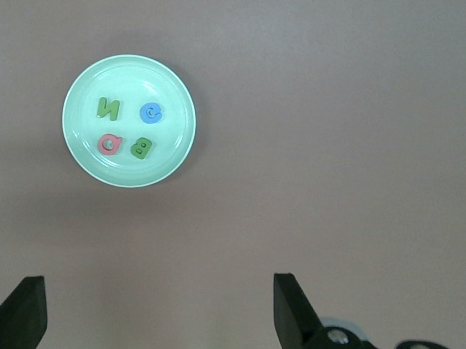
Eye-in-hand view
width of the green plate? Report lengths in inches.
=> 7.7 inches
